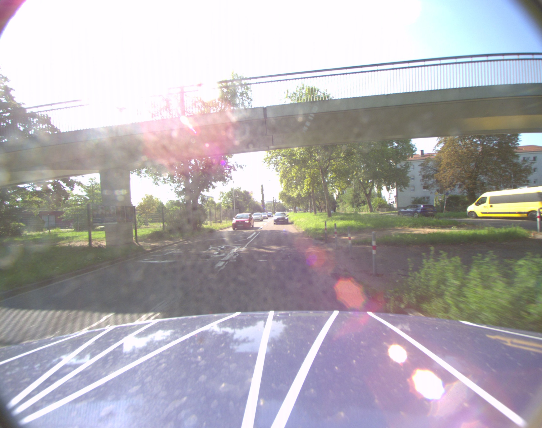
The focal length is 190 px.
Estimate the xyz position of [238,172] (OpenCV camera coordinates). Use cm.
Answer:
(-321, -409, 1795)

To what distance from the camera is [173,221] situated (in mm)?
13205

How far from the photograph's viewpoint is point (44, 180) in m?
11.1

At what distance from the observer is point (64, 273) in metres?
5.12

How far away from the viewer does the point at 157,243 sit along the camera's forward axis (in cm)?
1067

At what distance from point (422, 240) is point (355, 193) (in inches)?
2301

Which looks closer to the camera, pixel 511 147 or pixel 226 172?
pixel 226 172

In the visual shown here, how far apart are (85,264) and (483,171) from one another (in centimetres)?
3962

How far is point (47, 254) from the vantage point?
7273 millimetres

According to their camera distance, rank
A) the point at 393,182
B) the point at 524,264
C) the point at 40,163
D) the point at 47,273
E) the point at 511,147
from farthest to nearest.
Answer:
the point at 393,182 → the point at 511,147 → the point at 40,163 → the point at 524,264 → the point at 47,273

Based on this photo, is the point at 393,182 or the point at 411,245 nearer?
the point at 411,245

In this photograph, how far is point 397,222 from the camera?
16.0 meters

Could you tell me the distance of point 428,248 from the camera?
6817 millimetres

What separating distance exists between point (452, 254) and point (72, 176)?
56.9 feet

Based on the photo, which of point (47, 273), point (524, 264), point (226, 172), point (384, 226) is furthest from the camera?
point (226, 172)

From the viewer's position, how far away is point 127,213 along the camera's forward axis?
378 inches

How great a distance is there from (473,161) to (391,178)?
1381cm

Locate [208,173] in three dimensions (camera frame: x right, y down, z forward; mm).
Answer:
(-5317, -3537, 15838)

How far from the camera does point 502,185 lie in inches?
902

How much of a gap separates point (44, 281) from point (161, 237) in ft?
24.5

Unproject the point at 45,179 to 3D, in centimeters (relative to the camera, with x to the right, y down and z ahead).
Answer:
(-1236, -198, 1040)

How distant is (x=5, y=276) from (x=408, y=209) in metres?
61.1

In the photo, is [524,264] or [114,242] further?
[114,242]
